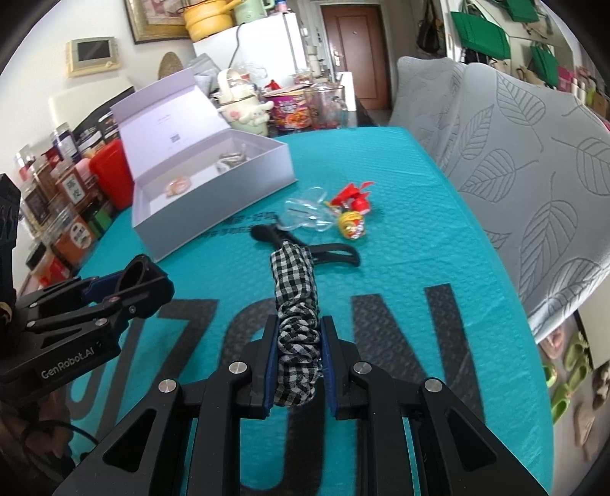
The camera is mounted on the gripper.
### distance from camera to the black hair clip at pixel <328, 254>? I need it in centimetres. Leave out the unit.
20.1

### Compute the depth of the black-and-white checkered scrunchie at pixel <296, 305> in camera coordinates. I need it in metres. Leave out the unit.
0.113

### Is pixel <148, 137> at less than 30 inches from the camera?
Yep

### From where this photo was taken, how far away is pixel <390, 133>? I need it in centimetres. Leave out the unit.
35.2

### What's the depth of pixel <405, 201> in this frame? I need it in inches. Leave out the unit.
9.5

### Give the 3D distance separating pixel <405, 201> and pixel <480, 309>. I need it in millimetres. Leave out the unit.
147

